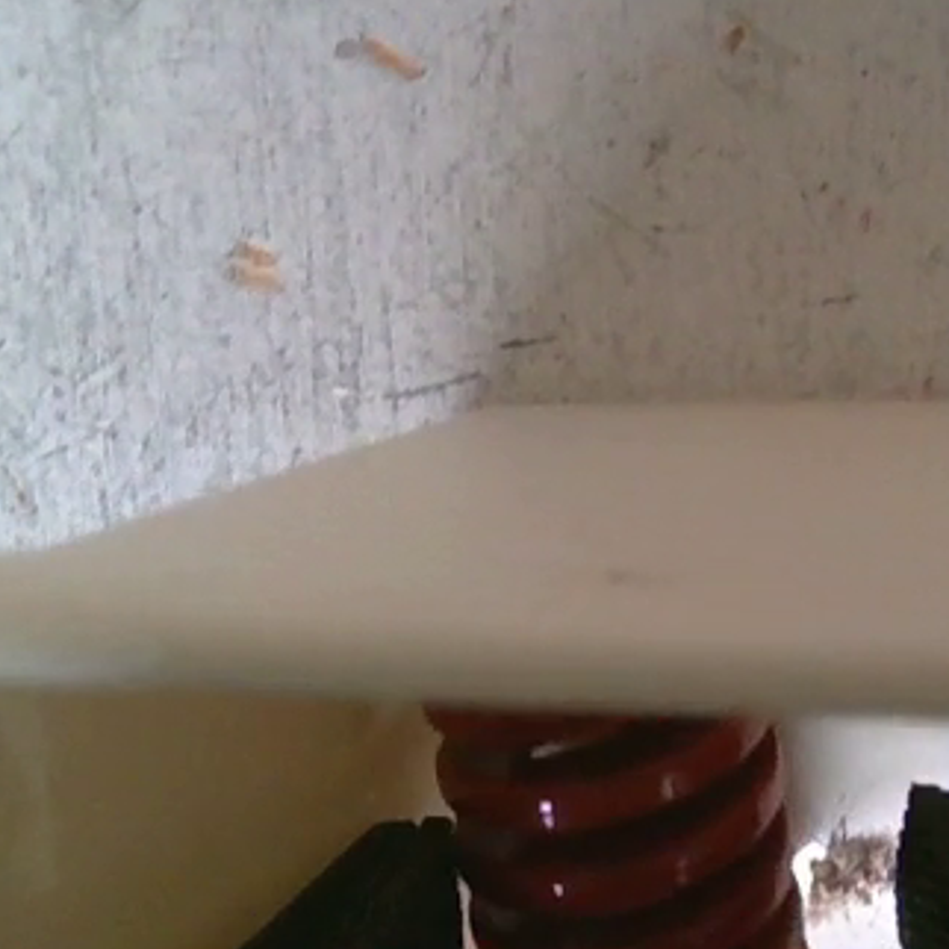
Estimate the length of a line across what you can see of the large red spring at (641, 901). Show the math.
Physical size ≈ 2.5 cm
Edges: (472, 924), (790, 881)
Apparent size = √((790 - 472)² + (924 - 881)²) = 321 px
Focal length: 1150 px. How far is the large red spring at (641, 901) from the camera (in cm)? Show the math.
Distance = focal length · physical size / apparent size = 1150 · 2.5 / 321 = 9.0 cm
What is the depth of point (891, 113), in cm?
9.8
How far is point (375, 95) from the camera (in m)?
0.104
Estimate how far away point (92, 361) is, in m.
0.115
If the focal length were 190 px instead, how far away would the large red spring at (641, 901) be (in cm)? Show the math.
Distance = focal length · physical size / apparent size = 190 · 2.5 / 321 = 1.5 cm
